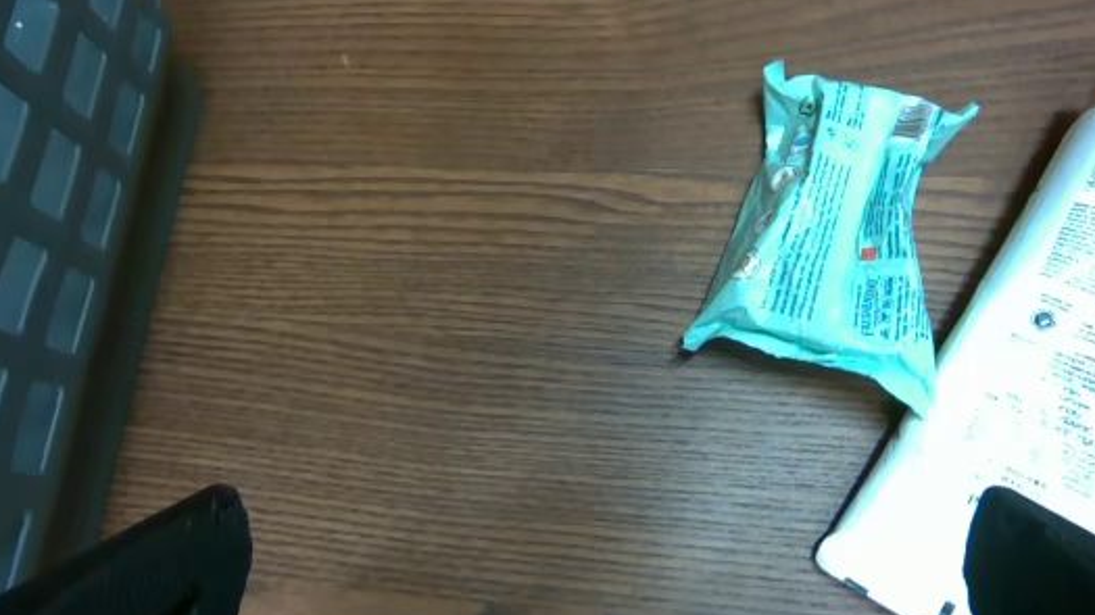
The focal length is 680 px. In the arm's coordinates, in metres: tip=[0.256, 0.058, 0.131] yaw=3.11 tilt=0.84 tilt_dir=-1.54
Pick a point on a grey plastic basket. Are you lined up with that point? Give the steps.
Grey plastic basket: pixel (49, 84)
Spot straight below the gripper: (620, 544)
Error right in the image ≈ -0.167 m
Error up in the image ≈ 0.124 m
Image right, in the arm's axes = (cos(yaw), sin(yaw)) = (cos(3.11), sin(3.11)) = (-1.000, 0.032)
Image up, in the arm's axes = (-sin(yaw), cos(yaw)) = (-0.032, -1.000)
Move = error right · image right + error up · image up = -0.167 · (-1.000, 0.032) + 0.124 · (-0.032, -1.000) = (0.163, -0.129) m
Target = tip + move = (0.256, 0.058) + (0.163, -0.129) = (0.419, -0.071) m
Distance to move = √(0.163² + (-0.129)²) = 0.208 m
Lined up (within 0.02 m)? 0.208 ≥ 0.02, so no
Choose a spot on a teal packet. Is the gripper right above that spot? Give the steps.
Teal packet: pixel (814, 297)
Spot straight below the gripper: (620, 544)
Error right in the image ≈ 0.064 m
Error up in the image ≈ 0.075 m
Image right, in the arm's axes = (cos(yaw), sin(yaw)) = (cos(3.11), sin(3.11)) = (-1.000, 0.032)
Image up, in the arm's axes = (-sin(yaw), cos(yaw)) = (-0.032, -1.000)
Move = error right · image right + error up · image up = 0.064 · (-1.000, 0.032) + 0.075 · (-0.032, -1.000) = (-0.066, -0.073) m
Target = tip + move = (0.256, 0.058) + (-0.066, -0.073) = (0.190, -0.015) m
Distance to move = √((-0.066)² + (-0.073)²) = 0.098 m
Lined up (within 0.02 m)? 0.098 ≥ 0.02, so no
